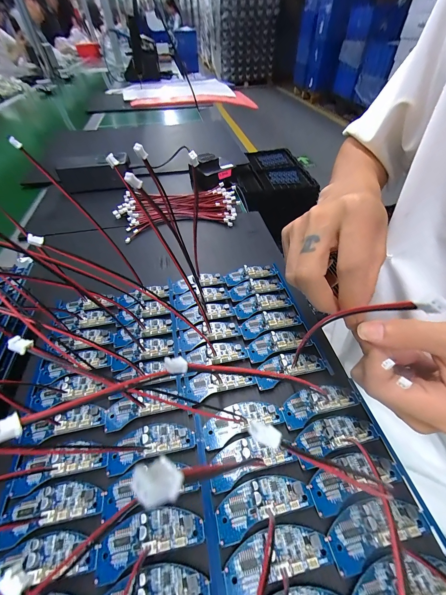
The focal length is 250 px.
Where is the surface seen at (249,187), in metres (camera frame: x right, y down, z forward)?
(0.139, -0.576, 1.315)

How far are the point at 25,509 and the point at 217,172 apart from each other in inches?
19.64

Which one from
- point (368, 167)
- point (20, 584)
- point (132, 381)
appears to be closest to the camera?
point (20, 584)

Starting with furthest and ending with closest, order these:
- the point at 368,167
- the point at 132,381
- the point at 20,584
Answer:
the point at 368,167 > the point at 132,381 > the point at 20,584

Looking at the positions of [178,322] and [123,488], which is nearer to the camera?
[123,488]

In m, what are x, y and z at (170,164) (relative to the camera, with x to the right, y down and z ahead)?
(-0.115, -0.288, 0.544)

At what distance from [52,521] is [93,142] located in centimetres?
87.6

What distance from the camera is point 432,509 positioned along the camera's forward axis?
0.903ft

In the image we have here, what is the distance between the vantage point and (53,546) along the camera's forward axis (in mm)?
153

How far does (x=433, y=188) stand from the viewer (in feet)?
0.699

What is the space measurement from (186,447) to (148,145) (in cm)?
97.7

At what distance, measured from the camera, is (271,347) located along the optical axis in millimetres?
244

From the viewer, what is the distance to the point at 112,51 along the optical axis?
1465 millimetres

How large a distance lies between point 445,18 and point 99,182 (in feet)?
1.638

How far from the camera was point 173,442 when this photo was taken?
190 mm

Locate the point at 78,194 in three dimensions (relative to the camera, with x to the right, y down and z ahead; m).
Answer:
(-0.274, -0.195, 0.476)

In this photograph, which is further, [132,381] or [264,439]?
[132,381]

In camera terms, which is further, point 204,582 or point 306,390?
point 306,390

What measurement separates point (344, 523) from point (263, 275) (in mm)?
233

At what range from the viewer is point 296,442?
189 mm

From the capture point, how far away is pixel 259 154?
1455mm

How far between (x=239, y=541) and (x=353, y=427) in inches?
4.34

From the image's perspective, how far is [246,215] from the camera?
1.388ft
